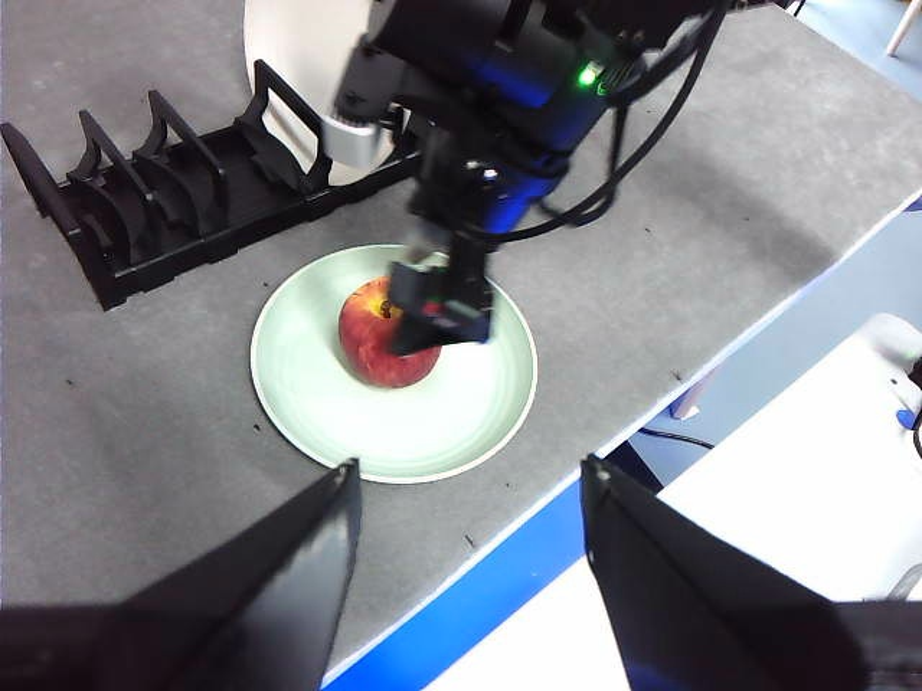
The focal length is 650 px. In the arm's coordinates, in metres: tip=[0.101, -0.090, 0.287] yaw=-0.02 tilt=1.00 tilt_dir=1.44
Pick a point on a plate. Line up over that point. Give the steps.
Plate: at (311, 402)
Where the gripper would land: below the image
Offset right in the image: about -0.065 m
Offset up in the image: about 0.177 m
Image right, in the arm's axes = (cos(yaw), sin(yaw)) = (cos(-0.02), sin(-0.02)) = (1.000, -0.020)
Image up, in the arm's axes = (-sin(yaw), cos(yaw)) = (0.020, 1.000)
Move = offset right * image right + offset up * image up = -0.065 * (1.000, -0.020) + 0.177 * (0.020, 1.000) = (-0.061, 0.178) m
Target = tip + move = (0.101, -0.090) + (-0.061, 0.178) = (0.040, 0.088) m
Distance to move = sqrt((-0.061)^2 + 0.178^2) = 0.188 m
Already lined up (within 0.02 m)? 0.188 >= 0.02, so no
